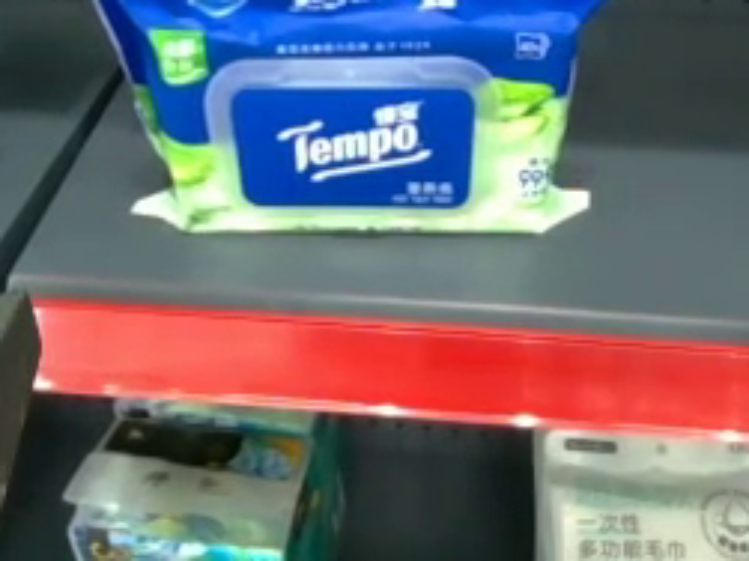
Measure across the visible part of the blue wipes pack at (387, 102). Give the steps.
Real span ≈ 17.7 cm
Opposite edges: (136, 104), (569, 101)
Span in the image = √((569 − 136)² + (104 − 101)²) = 433 px
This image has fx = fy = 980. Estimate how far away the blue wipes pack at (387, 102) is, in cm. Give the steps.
Depth = focal length × real span ÷ span in the image = 980 × 17.7 ÷ 433 = 40.1 cm
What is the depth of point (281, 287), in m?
0.411
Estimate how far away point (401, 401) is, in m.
0.406
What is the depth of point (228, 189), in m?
0.425
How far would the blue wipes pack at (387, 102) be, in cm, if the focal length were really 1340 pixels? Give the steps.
Depth = focal length × real span ÷ span in the image = 1340 × 17.7 ÷ 433 = 54.8 cm
